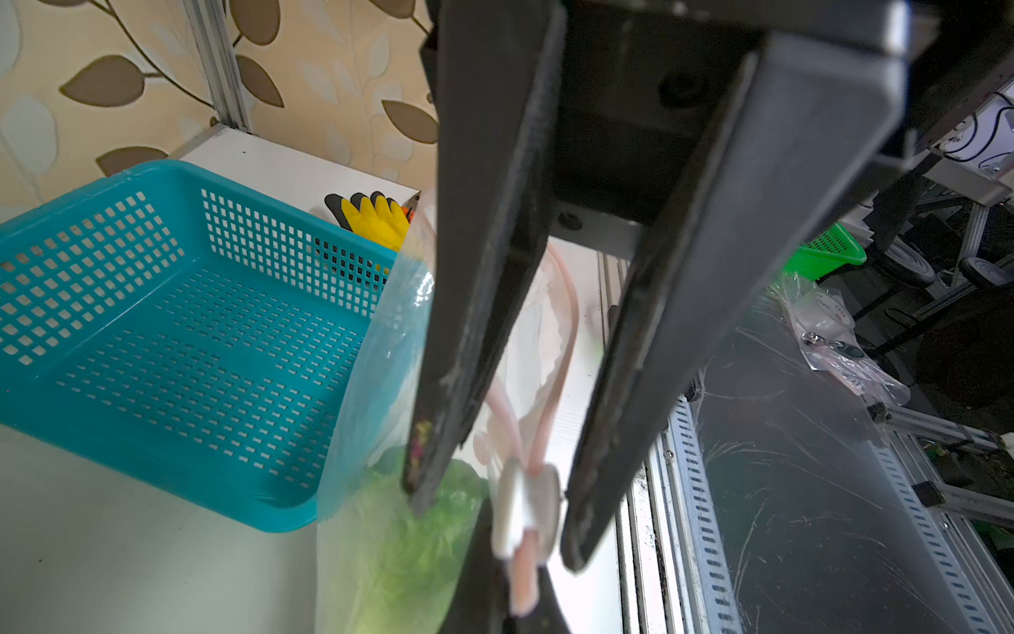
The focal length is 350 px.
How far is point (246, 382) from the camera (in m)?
0.38
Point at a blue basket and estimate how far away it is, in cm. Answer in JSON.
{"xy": [188, 302], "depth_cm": 40.9}
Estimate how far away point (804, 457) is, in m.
0.51
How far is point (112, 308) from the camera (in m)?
0.37
